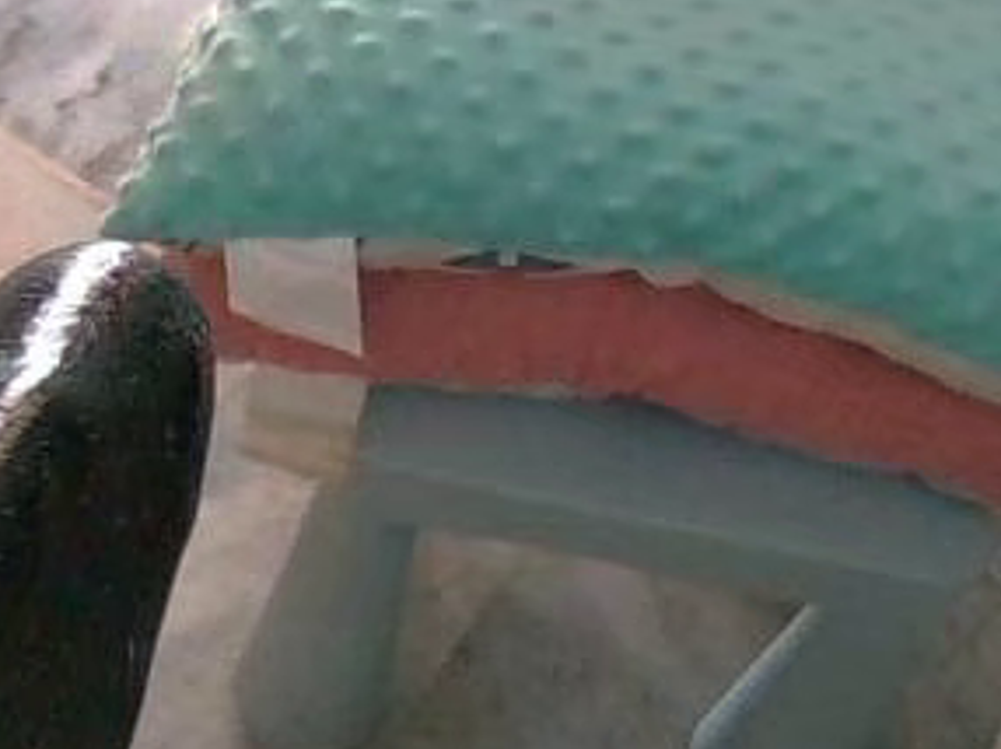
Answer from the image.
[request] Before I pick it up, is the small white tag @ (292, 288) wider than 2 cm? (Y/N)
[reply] Y.
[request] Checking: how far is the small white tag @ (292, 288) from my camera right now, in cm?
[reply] 52.9 cm.
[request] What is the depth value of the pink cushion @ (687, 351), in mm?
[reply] 569 mm.
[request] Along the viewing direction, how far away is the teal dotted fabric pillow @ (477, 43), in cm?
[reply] 52.5 cm.
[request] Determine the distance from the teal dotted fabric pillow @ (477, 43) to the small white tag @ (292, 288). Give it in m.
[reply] 0.115 m.
